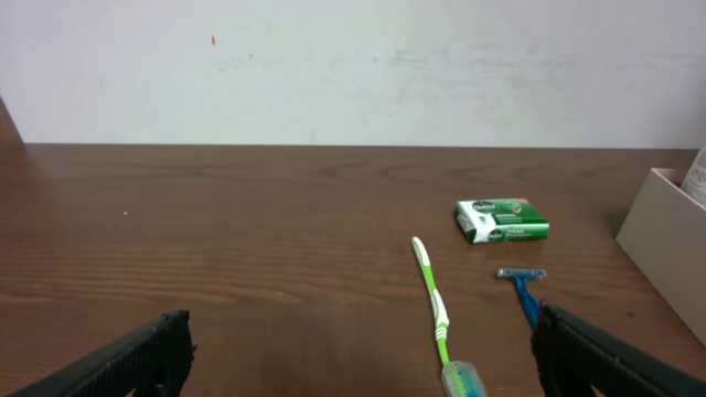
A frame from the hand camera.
- In a right-to-left scan of the image, is the green-and-white Dettol soap packet at (501, 220) met before or after the midpoint?
- Before.
- In a right-to-left scan of the image, is the green-and-white Dettol soap packet at (501, 220) met before or after the midpoint?
- Before.
